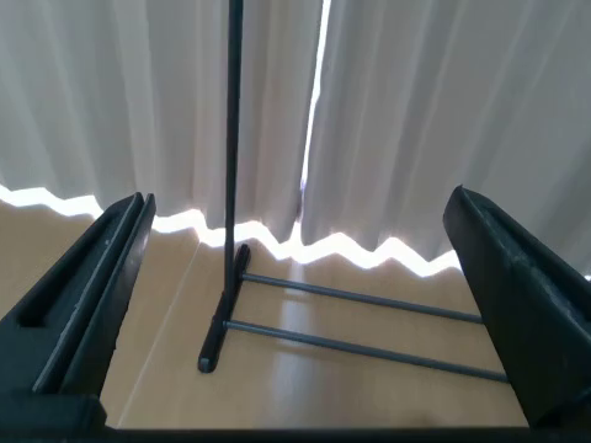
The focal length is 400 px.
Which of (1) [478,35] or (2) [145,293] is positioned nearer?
(1) [478,35]

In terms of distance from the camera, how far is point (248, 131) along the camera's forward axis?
1.039m

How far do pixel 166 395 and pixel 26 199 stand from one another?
34.23 inches

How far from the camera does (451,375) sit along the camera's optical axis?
942mm

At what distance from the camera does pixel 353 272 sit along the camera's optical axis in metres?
1.170

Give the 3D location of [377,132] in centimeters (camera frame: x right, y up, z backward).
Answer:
(19.6, 21.9, -99.4)

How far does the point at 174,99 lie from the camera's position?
101.5 cm

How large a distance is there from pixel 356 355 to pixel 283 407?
0.723ft

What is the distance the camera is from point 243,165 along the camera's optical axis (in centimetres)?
110.1

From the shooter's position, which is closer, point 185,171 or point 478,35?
point 478,35

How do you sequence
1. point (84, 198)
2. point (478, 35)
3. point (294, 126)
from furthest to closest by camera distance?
1. point (84, 198)
2. point (294, 126)
3. point (478, 35)

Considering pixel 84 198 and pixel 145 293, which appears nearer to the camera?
pixel 145 293

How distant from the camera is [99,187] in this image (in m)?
1.201

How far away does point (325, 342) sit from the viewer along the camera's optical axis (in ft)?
3.150

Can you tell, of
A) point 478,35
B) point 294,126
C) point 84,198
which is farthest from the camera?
point 84,198

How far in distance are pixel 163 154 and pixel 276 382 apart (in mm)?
684

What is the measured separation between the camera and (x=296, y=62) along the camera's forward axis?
916 millimetres

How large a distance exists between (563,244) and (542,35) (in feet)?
1.886

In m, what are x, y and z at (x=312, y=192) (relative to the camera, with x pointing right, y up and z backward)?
(0.041, 0.080, -1.111)

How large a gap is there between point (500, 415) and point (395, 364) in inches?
9.18

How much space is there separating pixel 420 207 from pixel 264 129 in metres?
0.474

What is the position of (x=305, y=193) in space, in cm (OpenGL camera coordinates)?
(2.4, 7.7, -111.7)

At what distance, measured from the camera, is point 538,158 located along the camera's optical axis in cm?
97.9
